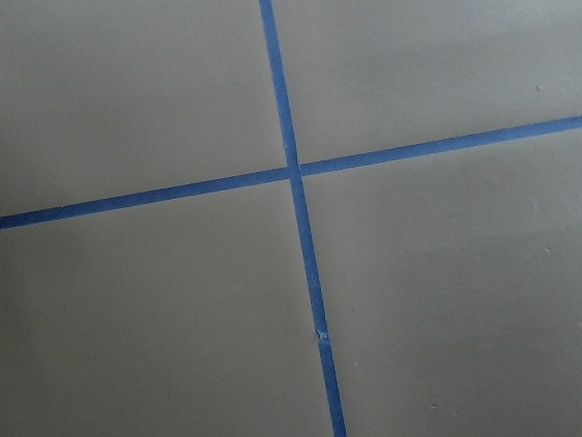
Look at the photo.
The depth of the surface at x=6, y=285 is 15.3 inches.
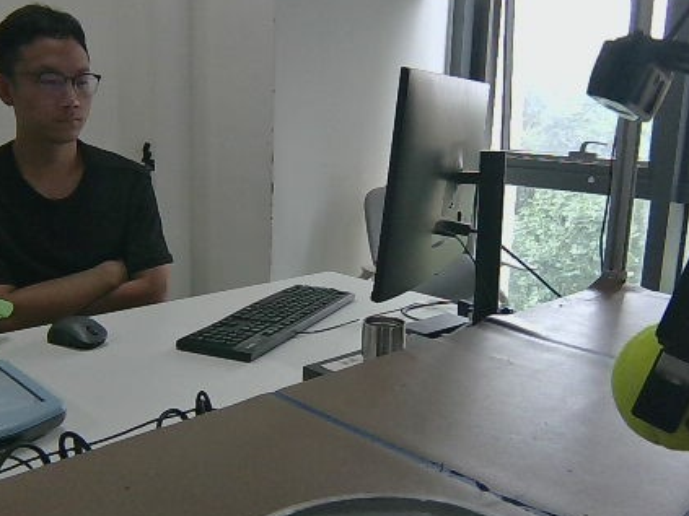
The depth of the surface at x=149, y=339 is 50.5 inches.
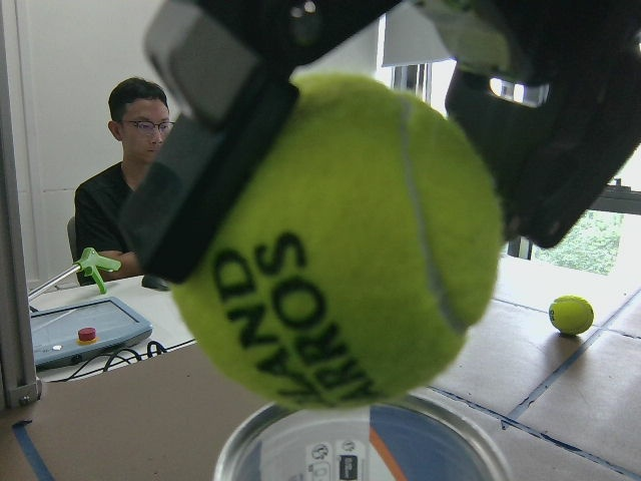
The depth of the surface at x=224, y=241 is 3.5 inches.
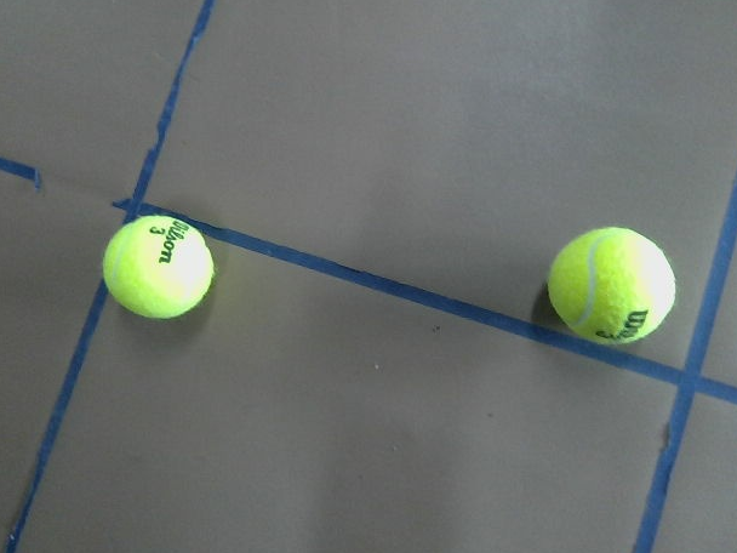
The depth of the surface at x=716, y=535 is 13.5 inches.
